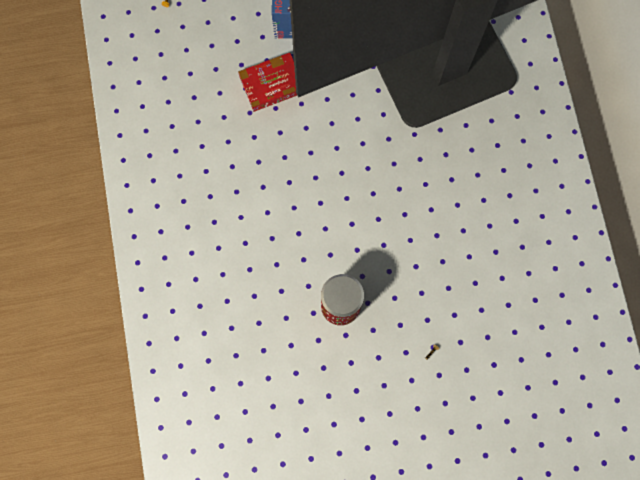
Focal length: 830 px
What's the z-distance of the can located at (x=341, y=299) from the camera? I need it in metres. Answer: 1.26
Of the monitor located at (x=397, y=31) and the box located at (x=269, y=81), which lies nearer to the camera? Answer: monitor
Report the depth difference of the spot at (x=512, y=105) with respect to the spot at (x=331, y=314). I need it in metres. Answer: 0.19
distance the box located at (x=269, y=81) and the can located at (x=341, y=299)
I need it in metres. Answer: 0.43
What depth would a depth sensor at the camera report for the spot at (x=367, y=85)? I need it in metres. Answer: 1.47
